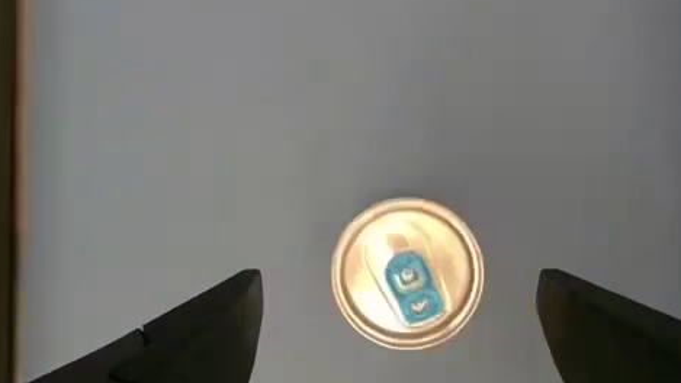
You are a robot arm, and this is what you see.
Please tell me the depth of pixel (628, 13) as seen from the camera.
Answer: approx. 0.290 meters
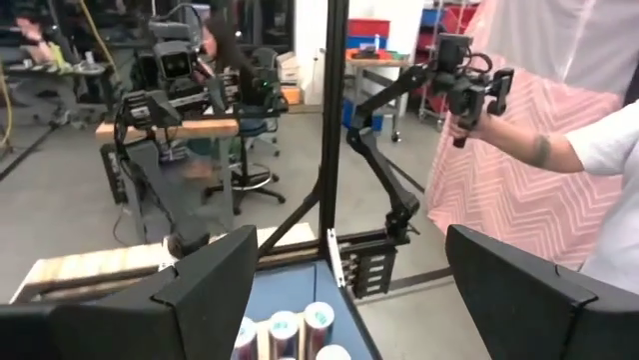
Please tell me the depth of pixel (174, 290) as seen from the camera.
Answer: approx. 0.063 meters
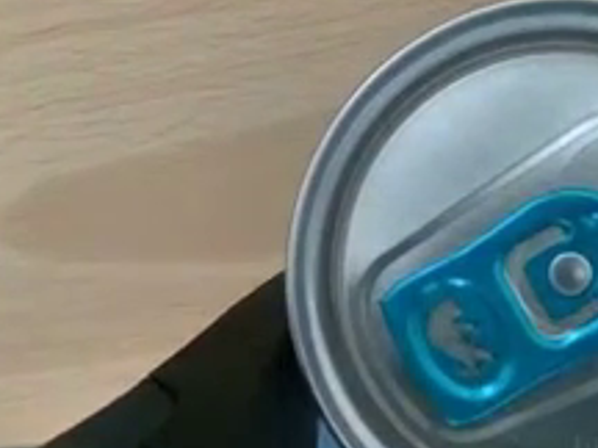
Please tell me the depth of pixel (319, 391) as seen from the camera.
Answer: approx. 0.087 meters
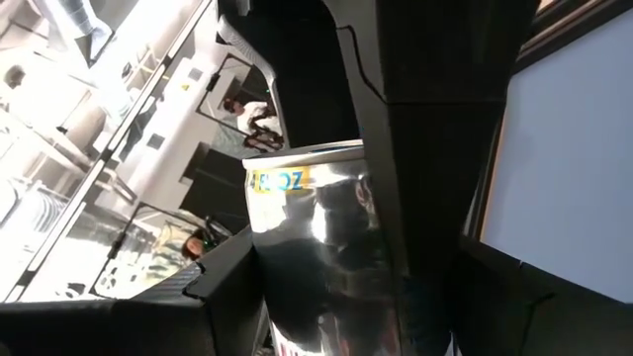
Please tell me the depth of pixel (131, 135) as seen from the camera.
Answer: approx. 3.578 meters
